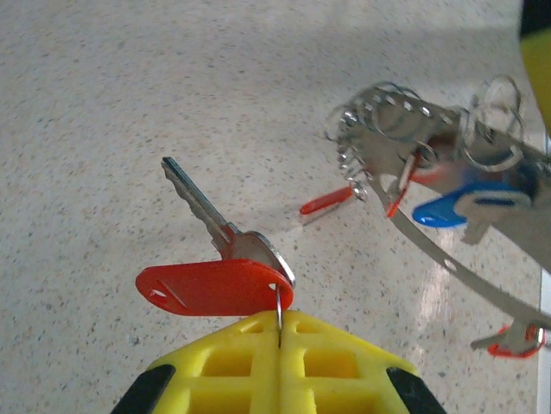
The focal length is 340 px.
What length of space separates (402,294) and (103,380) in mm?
226

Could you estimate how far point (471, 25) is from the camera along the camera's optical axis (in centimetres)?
35.1

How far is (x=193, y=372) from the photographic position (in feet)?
0.206

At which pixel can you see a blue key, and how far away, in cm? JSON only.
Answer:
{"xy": [461, 207], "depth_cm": 14.1}

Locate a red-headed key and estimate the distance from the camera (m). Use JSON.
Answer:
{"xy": [216, 286], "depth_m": 0.090}

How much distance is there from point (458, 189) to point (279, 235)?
154mm

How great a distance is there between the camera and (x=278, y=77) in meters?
0.326

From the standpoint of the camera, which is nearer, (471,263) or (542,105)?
(542,105)

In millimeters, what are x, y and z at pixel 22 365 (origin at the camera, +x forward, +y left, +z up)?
(236, 180, -112)

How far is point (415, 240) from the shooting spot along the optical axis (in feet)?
0.871

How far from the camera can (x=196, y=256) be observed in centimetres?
26.4

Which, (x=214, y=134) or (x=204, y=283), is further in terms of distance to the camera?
(x=214, y=134)

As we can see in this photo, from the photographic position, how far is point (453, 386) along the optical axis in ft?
0.765

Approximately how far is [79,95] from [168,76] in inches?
3.37

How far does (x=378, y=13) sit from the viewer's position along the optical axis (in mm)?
356

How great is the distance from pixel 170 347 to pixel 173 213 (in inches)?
4.07

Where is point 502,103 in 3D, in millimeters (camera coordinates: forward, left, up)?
(316, -216, 99)

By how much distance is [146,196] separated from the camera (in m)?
0.282

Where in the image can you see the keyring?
[408,173]

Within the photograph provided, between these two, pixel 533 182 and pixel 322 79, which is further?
pixel 322 79
